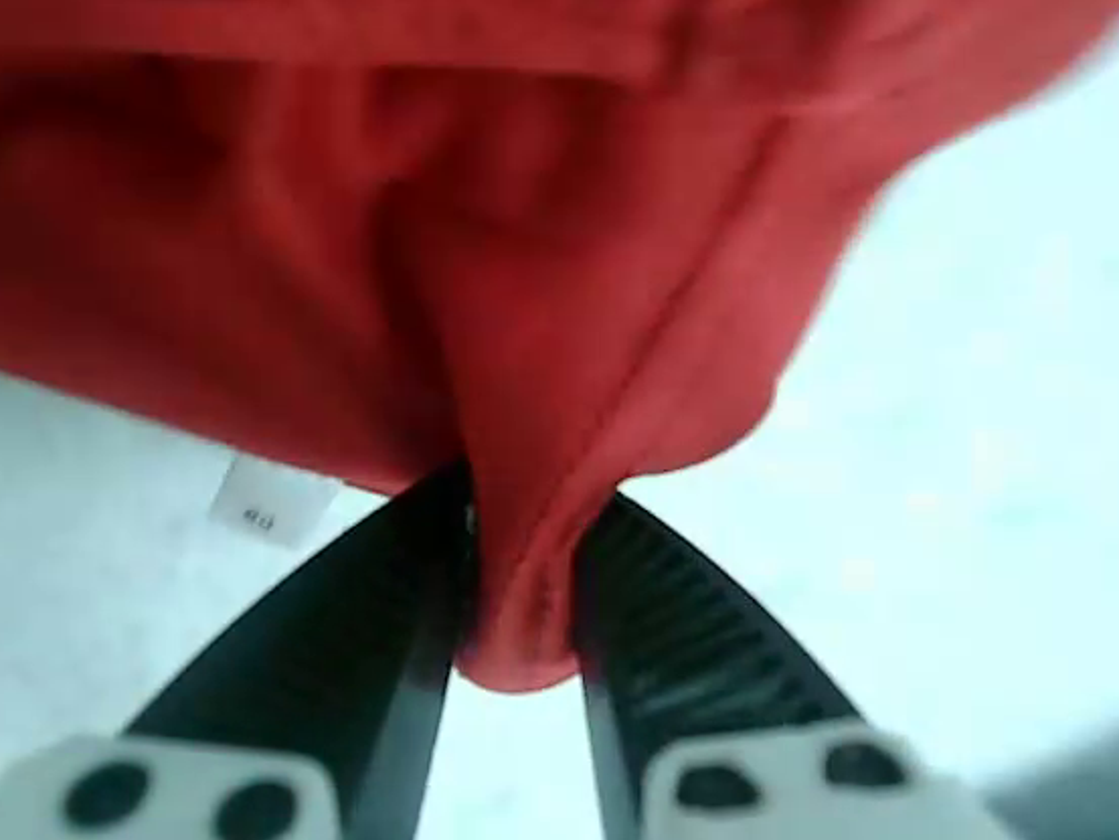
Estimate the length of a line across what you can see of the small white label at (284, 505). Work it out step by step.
Real span ≈ 1.7 cm
Edges: (222, 485), (320, 517)
Span in the image = √((320 − 222)² + (517 − 485)²) = 103 px
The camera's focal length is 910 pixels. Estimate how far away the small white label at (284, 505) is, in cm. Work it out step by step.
Distance = focal length × real span / span in the image = 910 × 1.7 / 103 = 15.0 cm
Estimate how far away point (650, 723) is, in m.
0.09
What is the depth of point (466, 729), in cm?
17.7
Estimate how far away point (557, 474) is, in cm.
12.3
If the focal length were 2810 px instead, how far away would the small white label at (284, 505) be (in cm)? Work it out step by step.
Distance = focal length × real span / span in the image = 2810 × 1.7 / 103 = 46.4 cm
